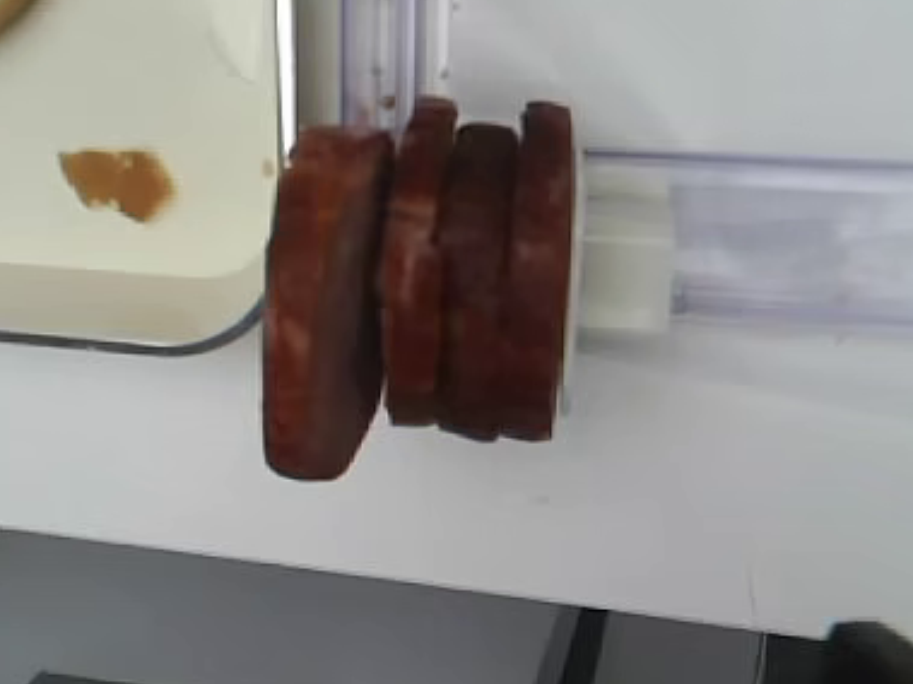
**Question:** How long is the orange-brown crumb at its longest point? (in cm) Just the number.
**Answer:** 2.4

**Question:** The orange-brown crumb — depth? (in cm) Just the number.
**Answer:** 26.0

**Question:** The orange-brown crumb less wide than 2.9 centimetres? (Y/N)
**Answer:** Y

